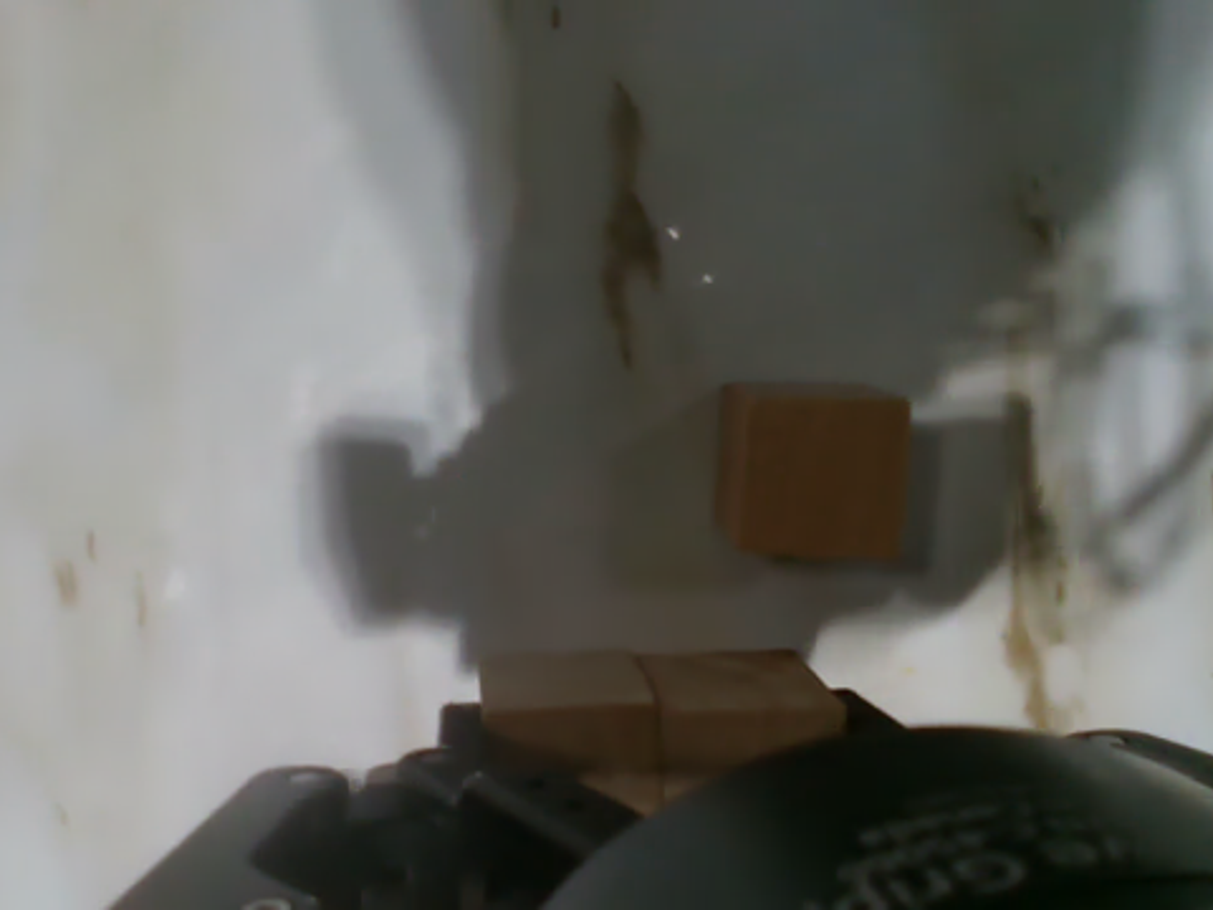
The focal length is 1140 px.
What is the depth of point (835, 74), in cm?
23.0
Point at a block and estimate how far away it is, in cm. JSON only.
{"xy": [812, 494], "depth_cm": 21.4}
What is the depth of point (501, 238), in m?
0.238
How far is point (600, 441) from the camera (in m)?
0.244
